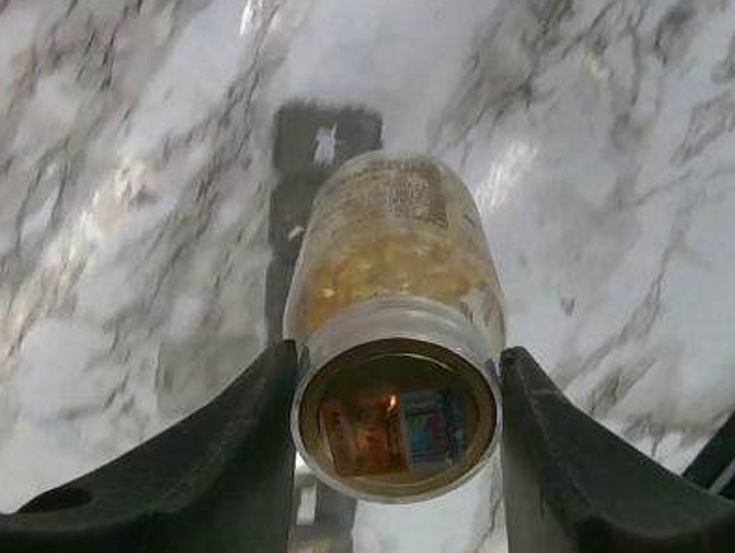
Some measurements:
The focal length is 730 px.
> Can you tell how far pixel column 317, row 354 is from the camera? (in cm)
13.6 cm.
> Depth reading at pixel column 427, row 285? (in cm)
14.5 cm.
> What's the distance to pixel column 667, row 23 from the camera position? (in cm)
30.3 cm.
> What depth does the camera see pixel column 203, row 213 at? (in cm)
29.1 cm.
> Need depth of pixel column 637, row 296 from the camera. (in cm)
32.7 cm.
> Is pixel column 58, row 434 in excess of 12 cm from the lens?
Yes.
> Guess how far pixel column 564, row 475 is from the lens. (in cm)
7.9 cm.
